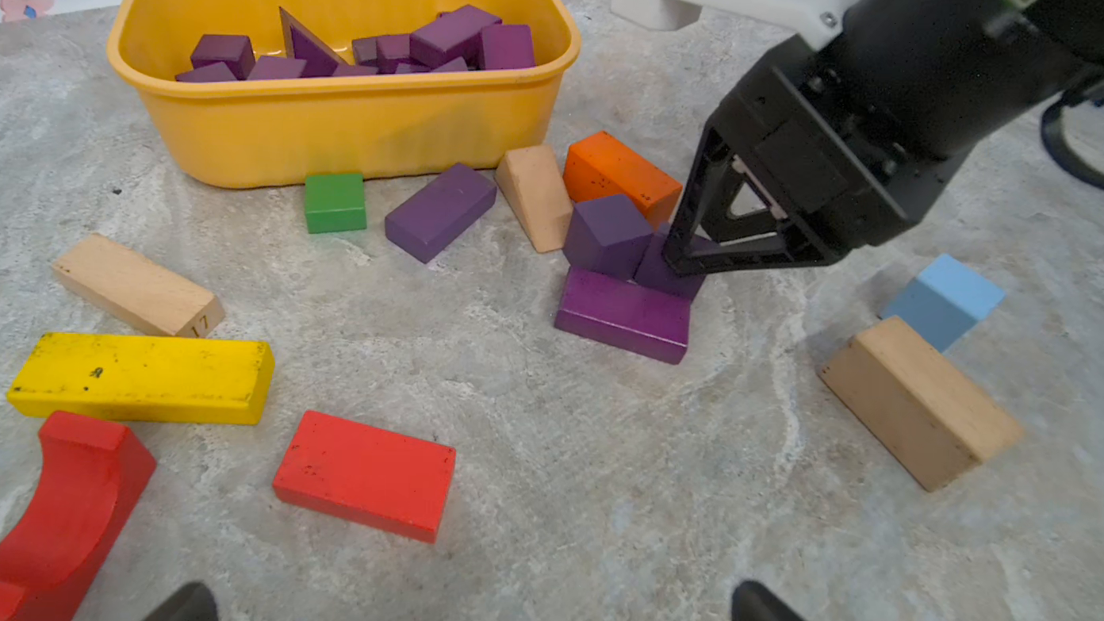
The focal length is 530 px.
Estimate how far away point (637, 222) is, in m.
0.28
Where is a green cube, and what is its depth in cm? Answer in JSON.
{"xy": [335, 202], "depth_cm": 28.9}
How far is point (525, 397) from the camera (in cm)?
24.1
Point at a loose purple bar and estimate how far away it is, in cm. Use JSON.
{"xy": [440, 212], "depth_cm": 28.9}
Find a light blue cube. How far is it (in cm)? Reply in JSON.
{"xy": [944, 301], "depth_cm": 25.6}
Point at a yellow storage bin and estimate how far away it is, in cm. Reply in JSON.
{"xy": [343, 128], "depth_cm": 28.1}
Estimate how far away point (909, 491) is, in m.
0.23
